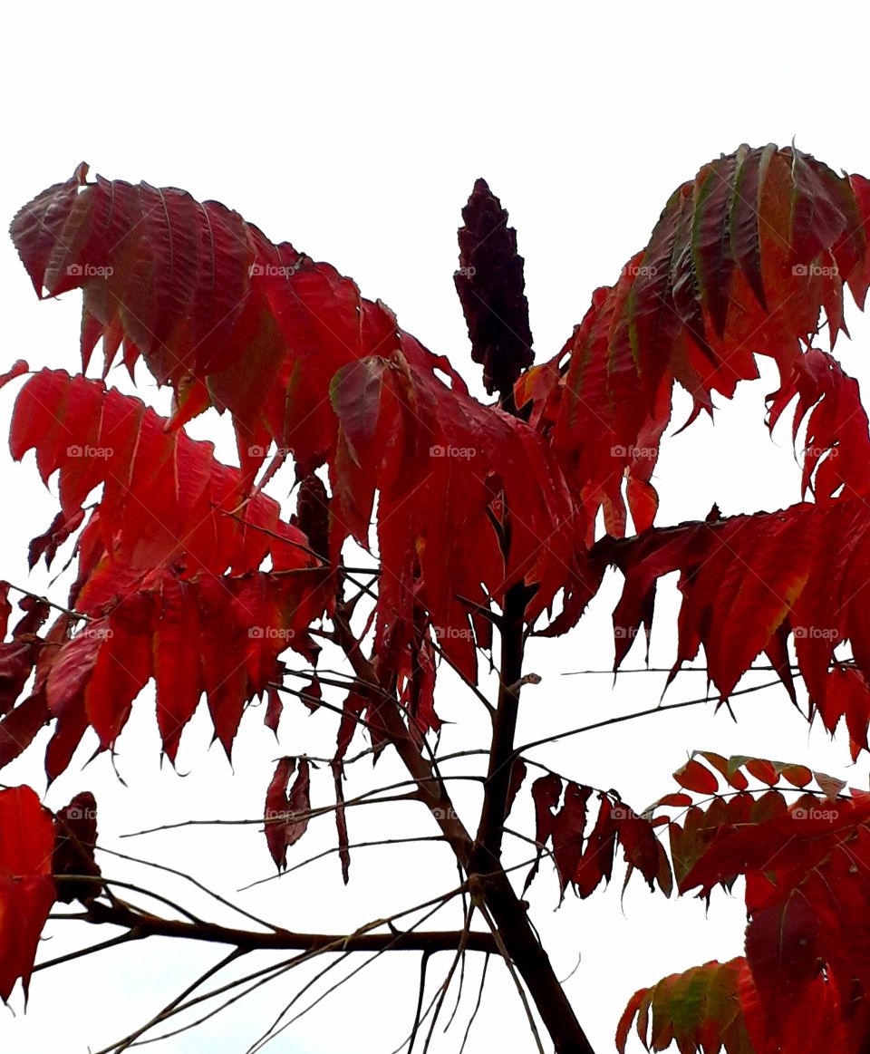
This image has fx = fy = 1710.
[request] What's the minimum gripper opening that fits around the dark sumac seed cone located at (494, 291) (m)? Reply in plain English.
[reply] 0.05 meters
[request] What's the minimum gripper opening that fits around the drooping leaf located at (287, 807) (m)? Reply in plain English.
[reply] 0.03 meters
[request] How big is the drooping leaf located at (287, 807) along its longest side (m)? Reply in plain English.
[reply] That's around 0.09 meters.
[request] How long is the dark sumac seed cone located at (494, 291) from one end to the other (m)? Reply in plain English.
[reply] It measures roughly 0.17 meters.
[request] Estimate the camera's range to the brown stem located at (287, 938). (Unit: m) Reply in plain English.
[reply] I'd estimate 1.16 meters.
